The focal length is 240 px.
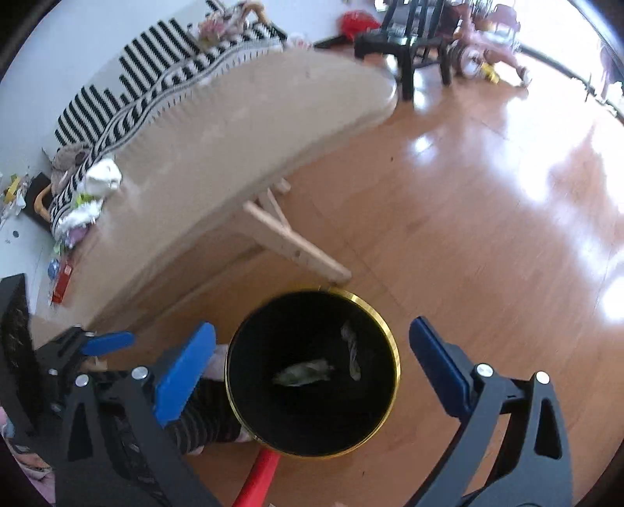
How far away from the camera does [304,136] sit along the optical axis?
204 millimetres

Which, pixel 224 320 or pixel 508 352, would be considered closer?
pixel 508 352

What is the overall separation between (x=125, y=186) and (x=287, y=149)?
0.34m

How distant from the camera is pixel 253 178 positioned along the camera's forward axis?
199 mm

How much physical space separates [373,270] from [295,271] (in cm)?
21.8

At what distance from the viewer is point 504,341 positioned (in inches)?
16.71

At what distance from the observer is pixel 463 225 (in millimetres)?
583

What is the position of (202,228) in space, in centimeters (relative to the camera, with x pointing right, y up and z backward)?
(-10.3, 2.6, -20.7)

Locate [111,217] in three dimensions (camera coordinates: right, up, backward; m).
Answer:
(-0.334, 0.065, -0.290)

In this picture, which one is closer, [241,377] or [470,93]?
[241,377]

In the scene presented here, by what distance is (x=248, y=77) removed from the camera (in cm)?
36.8

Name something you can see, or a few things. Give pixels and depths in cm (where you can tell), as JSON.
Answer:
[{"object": "wrapper", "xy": [351, 346]}, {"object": "slanted leg", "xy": [296, 249], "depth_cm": 43.4}, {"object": "light wooden table", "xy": [233, 129], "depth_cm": 25.7}, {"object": "striped sofa", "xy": [155, 78], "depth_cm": 93.6}, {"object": "torn carton", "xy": [304, 372], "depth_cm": 45.4}, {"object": "black side table", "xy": [405, 42]}]

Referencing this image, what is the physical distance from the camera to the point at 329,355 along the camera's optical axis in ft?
1.57

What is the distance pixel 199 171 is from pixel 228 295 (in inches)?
20.46

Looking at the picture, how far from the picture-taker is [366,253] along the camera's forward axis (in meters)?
0.63

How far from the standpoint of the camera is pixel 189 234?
20.3 cm

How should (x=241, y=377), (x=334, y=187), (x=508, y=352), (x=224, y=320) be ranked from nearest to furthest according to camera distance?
1. (x=241, y=377)
2. (x=508, y=352)
3. (x=224, y=320)
4. (x=334, y=187)

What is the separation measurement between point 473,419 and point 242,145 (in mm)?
275
